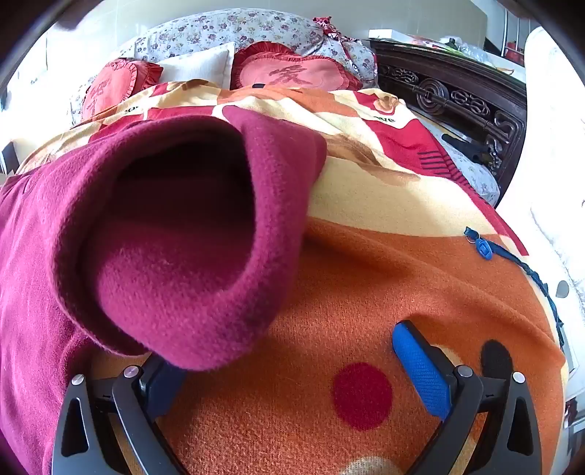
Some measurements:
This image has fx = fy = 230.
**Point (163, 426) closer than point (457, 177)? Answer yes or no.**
Yes.

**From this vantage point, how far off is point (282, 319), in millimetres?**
103

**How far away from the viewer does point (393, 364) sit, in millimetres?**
91

